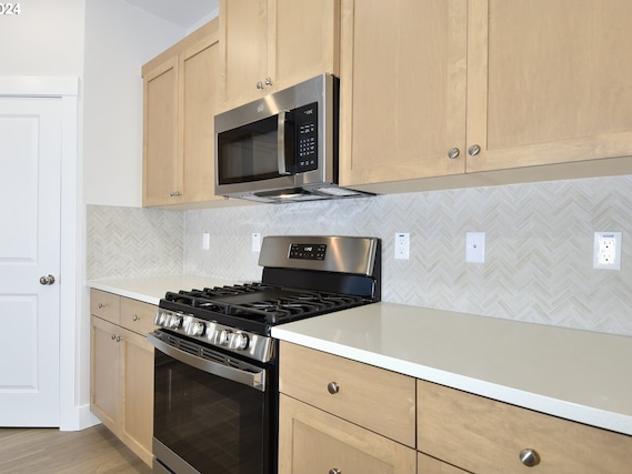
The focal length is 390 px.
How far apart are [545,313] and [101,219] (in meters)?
2.52

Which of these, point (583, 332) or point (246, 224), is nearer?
point (583, 332)

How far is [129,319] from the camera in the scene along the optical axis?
82.2 inches

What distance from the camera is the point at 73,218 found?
2491mm

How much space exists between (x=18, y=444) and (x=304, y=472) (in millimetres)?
2076

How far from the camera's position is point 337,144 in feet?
4.85

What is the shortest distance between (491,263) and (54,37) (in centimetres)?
284

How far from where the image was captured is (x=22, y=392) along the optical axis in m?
2.49

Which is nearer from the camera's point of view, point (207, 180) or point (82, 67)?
point (207, 180)

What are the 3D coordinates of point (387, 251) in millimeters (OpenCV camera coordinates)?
(305, 62, 1681)

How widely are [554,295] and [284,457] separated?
0.99 meters

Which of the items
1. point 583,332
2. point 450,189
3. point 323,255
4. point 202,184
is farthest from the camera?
point 202,184

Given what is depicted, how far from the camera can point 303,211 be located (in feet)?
6.72

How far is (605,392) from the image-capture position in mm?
712

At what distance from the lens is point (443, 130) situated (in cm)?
118

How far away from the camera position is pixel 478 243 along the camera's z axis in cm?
142

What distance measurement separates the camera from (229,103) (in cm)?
188

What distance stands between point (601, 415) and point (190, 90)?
2.31 metres

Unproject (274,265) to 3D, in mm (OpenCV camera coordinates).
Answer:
(-213, 150, 2062)

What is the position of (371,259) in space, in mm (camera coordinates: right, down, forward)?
(236, 94, 1668)

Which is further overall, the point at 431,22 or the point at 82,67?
the point at 82,67

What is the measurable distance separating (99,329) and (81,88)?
149 centimetres

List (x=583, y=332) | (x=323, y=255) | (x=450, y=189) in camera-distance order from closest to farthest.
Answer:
(x=583, y=332)
(x=450, y=189)
(x=323, y=255)
